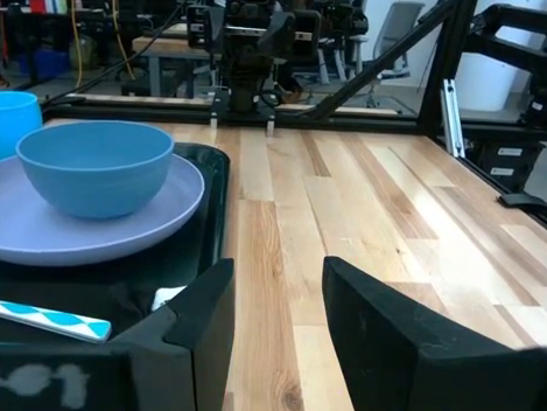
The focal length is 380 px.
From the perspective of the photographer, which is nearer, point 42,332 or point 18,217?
point 42,332

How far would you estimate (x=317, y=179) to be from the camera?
0.557 metres

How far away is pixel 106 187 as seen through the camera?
32.8 centimetres

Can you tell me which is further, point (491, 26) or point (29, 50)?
point (29, 50)

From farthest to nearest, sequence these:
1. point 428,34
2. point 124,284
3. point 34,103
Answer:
point 428,34, point 34,103, point 124,284

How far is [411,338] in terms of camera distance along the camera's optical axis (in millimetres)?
63

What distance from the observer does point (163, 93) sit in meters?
2.059

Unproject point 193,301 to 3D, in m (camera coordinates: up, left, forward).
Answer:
(-0.019, 0.016, 0.074)

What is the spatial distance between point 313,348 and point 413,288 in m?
0.126

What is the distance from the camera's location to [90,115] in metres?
0.716

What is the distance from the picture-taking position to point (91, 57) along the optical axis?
3955 millimetres

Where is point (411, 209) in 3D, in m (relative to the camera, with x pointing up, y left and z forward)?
(-0.005, -0.175, 0.496)

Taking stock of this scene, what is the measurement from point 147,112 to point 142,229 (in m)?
0.430

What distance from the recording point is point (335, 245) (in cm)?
40.7

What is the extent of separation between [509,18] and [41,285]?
0.848 meters

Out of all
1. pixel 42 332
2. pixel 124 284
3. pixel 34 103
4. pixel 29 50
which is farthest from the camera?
pixel 29 50

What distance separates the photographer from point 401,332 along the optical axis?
6.5cm

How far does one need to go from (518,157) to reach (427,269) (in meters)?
0.556

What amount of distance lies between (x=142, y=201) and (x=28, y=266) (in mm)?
117

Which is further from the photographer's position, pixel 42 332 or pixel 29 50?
pixel 29 50

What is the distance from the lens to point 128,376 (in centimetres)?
3.4

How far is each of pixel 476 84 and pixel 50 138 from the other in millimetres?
4076

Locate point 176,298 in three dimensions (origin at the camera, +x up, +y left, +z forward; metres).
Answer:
(-0.019, 0.020, 0.077)
